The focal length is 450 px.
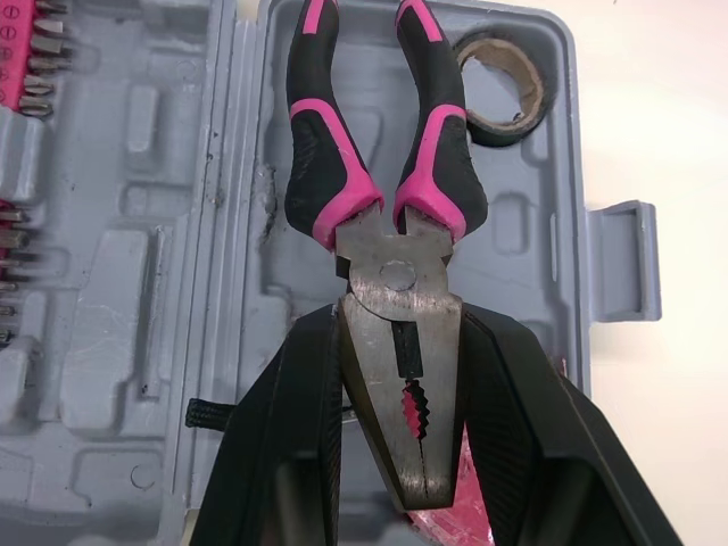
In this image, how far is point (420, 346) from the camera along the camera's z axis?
8.5 centimetres

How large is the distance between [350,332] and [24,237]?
0.392 feet

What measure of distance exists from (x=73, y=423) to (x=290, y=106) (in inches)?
4.45

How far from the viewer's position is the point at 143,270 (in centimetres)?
14.0

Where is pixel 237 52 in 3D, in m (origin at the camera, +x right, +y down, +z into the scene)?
(-0.044, -0.077, 0.153)

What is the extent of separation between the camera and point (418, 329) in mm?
86

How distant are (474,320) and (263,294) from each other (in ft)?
0.26

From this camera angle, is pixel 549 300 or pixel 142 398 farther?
pixel 549 300

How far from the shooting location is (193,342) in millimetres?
140

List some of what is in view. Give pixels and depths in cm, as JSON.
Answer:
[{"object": "pliers", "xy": [393, 280], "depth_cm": 9.2}, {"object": "tape roll", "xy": [499, 124], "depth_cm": 16.6}]

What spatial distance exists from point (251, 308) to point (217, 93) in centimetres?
7.3

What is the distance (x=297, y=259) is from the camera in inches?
6.14

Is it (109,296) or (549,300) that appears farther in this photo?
(549,300)

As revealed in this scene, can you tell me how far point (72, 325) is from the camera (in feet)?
0.46

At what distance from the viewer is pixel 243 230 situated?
145 mm

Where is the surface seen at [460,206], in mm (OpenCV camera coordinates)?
(21, -16, 100)

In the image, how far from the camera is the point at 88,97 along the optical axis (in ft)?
0.51
